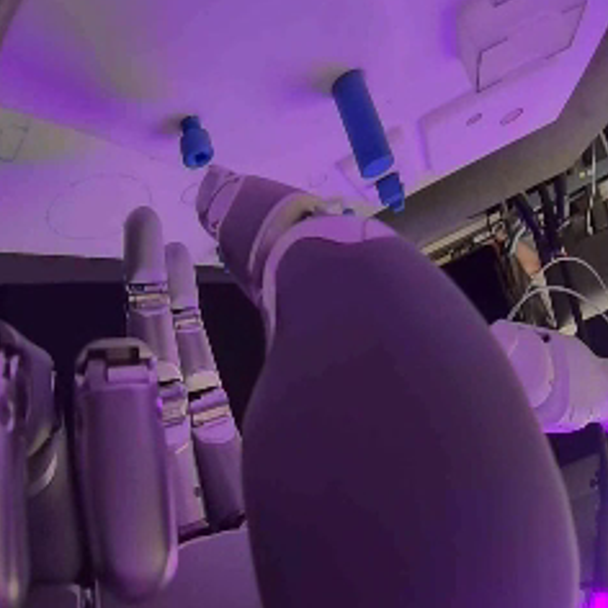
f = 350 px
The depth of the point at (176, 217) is 227 millimetres.
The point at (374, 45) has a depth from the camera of 149 millimetres.
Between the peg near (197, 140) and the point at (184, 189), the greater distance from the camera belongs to the point at (184, 189).
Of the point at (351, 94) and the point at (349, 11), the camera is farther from the point at (351, 94).
